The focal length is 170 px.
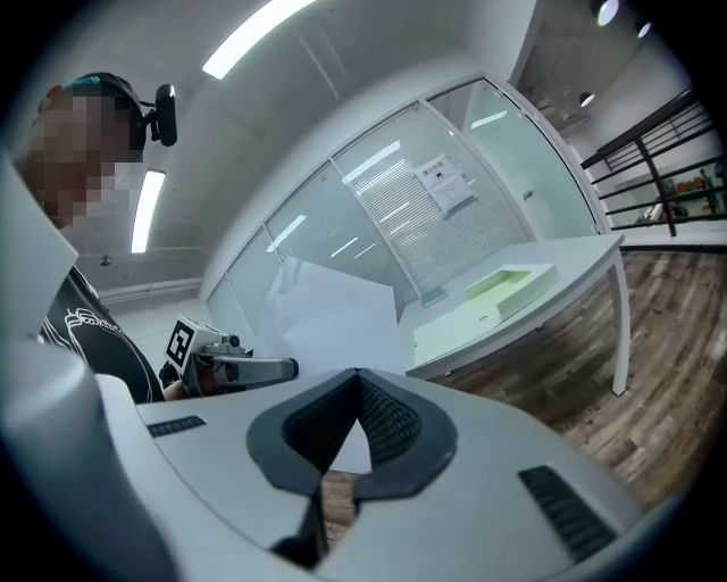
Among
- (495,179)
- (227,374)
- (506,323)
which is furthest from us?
(495,179)

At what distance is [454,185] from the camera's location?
123.5cm

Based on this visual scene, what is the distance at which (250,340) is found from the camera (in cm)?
227.7

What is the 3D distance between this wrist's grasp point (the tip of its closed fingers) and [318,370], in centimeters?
9.9

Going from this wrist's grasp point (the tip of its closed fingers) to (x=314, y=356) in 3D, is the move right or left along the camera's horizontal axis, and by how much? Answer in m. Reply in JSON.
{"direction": "left", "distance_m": 0.050}

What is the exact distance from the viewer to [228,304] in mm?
2355

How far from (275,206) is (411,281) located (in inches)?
69.00

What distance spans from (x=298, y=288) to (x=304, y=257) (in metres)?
1.660

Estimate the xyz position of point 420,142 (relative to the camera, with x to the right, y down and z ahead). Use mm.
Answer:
(549, -1328, 1268)

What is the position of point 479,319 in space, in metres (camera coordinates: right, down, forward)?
(0.407, 0.116, 0.517)

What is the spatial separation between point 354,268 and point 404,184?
898mm

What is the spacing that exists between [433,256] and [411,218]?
0.374m

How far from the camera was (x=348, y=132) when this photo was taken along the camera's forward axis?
1.461m

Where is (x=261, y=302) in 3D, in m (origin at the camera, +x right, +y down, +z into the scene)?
(-1.317, 0.221, 2.082)

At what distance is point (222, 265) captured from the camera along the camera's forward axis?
2290 millimetres

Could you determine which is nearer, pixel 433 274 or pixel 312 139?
pixel 433 274

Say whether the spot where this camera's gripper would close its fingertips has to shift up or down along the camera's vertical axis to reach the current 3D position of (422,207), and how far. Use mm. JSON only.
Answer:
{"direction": "up", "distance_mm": 733}

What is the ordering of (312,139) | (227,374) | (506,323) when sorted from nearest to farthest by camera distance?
(227,374) → (506,323) → (312,139)

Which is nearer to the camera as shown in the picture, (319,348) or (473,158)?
(319,348)

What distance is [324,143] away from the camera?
1553mm

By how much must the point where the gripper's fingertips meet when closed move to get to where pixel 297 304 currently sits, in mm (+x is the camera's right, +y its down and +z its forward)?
(-81, -29, 120)

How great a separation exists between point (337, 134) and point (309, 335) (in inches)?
84.45

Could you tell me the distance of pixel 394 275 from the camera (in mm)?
1514

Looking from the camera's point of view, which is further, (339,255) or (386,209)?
(339,255)

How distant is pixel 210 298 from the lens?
100.58 inches

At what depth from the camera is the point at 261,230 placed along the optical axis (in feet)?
6.372

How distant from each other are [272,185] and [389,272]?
5.850ft
